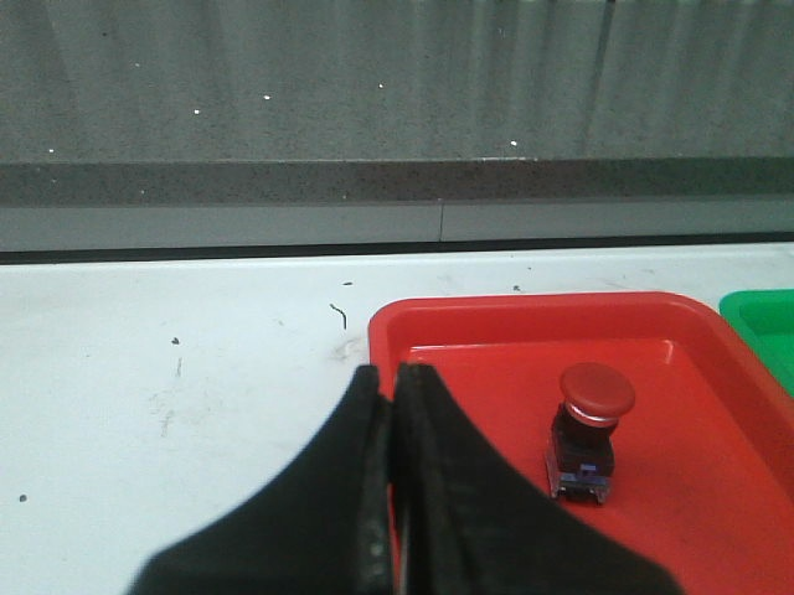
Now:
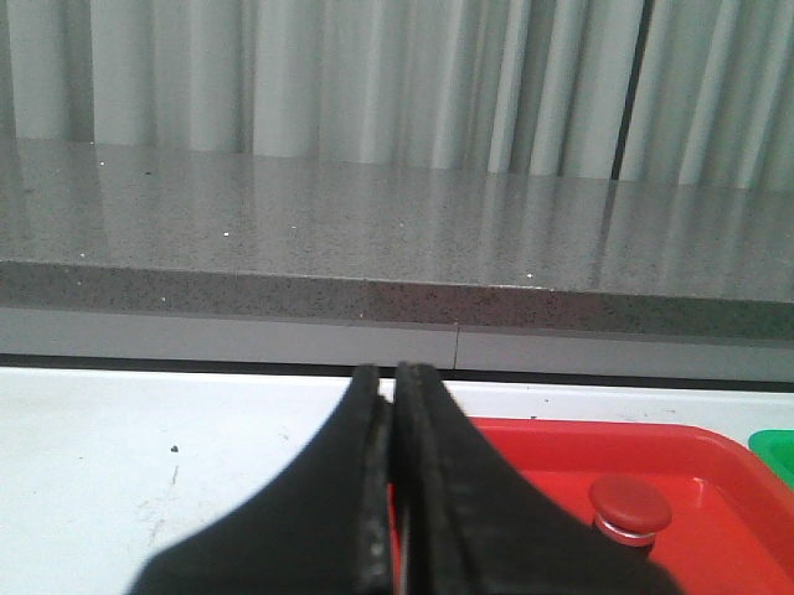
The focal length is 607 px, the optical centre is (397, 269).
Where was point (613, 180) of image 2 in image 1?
[610, 3]
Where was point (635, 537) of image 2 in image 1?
[601, 420]
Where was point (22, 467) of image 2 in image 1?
[35, 370]
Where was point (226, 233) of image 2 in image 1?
[196, 111]
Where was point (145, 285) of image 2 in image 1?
[121, 179]
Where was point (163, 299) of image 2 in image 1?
[142, 192]
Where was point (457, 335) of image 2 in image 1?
[441, 209]
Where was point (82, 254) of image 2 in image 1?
[50, 150]
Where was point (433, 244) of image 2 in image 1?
[415, 110]
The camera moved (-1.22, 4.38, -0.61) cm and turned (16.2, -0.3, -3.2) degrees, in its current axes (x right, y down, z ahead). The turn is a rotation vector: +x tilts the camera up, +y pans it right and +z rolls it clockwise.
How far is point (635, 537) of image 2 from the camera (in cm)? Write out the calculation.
Same point in image 1: (601, 420)
Lens distortion: small
Corrected for the turn = (601, 420) rotated by (-16.2, 0.3, 3.2) degrees = (615, 636)
Disparity in y = 636 - 537 = 99 px
Pixels from centre = 636 - 269 = 367 px
Depth = (focal length * move down - pixels from centre * move ahead) / disparity = (607 * 4.38 - 367 * (-0.61)) / 99 = (2658.66 - (-223.87)) / 99 = 2882.53 / 99 = 29.1 cm
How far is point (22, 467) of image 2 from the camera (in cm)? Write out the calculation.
Same point in image 1: (35, 370)
Lens distortion: small
Corrected for the turn = (35, 370) rotated by (-16.2, 0.3, 3.2) degrees = (-3, 536)
Disparity in y = 536 - 467 = 69 px
Pixels from centre = 536 - 269 = 267 px
Depth = (focal length * move down - pixels from centre * move ahead) / disparity = (607 * 4.38 - 267 * (-0.61)) / 69 = (2658.66 - (-162.87)) / 69 = 2821.53 / 69 = 40.9 cm
